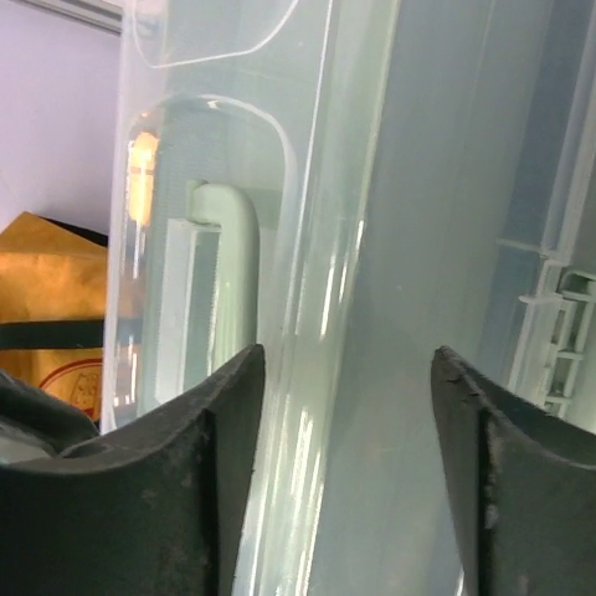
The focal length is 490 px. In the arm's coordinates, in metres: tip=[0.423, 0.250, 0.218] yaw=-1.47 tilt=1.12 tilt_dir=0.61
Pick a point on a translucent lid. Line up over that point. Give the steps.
Translucent lid: at (350, 104)
Spot straight below the gripper: (462, 344)
Error right in the image ≈ 0.005 m (measured in the arm's xy plane; from this camera angle, the point appears left of the landing spot)
Error up in the image ≈ 0.077 m
Image right, in the arm's axes = (cos(yaw), sin(yaw)) = (cos(-1.47), sin(-1.47)) = (0.101, -0.995)
Image up, in the arm's axes = (-sin(yaw), cos(yaw)) = (0.995, 0.101)
Move = error right × image right + error up × image up = 0.005 × (0.101, -0.995) + 0.077 × (0.995, 0.101) = (0.077, 0.003) m
New position = tip + move = (0.423, 0.250) + (0.077, 0.003) = (0.500, 0.253) m
Length of the move = √(0.077² + 0.003²) = 0.077 m
Already lined up (within 0.02 m)? 0.077 ≥ 0.02, so no
